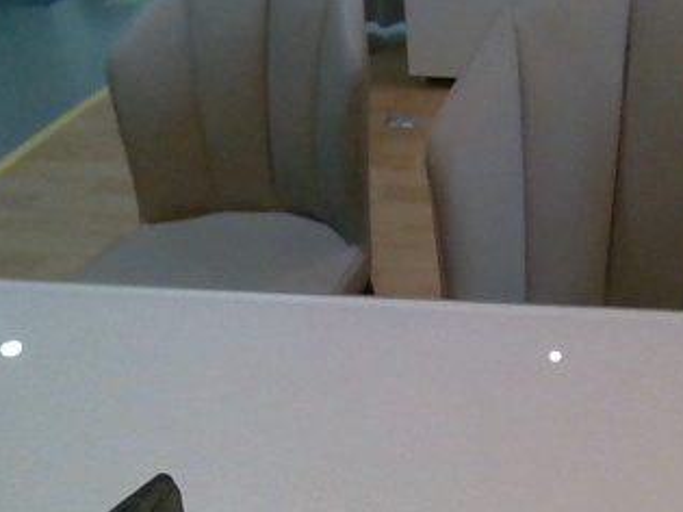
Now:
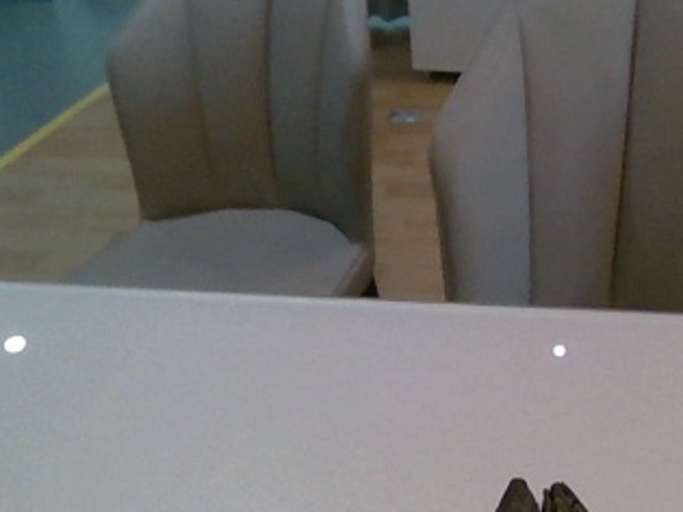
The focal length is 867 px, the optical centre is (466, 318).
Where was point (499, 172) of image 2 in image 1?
[495, 174]
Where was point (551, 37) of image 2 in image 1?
[546, 42]
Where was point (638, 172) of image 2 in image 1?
[631, 174]
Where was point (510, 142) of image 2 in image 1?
[505, 144]
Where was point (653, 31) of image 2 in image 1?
[646, 36]
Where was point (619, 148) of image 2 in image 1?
[612, 151]
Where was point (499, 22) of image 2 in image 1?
[495, 27]
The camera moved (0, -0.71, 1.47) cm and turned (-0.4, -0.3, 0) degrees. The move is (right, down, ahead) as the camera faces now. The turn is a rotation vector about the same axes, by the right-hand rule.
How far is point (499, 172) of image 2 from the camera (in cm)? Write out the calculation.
Match in image 1: (495, 174)
Lens distortion: small
Without the rotation = (495, 174) rotated by (0.4, 0.3, 0) degrees = (500, 168)
Disparity in y = 168 - 172 = -4 px, too small to triangulate
Depth ≈ 99.3 cm
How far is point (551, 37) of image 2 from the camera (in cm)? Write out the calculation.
Match in image 1: (546, 42)
Lens distortion: small
Without the rotation = (546, 42) rotated by (0.4, 0.3, 0) degrees = (551, 35)
Disparity in y = 35 - 37 = -2 px, too small to triangulate
Depth ≈ 98.0 cm
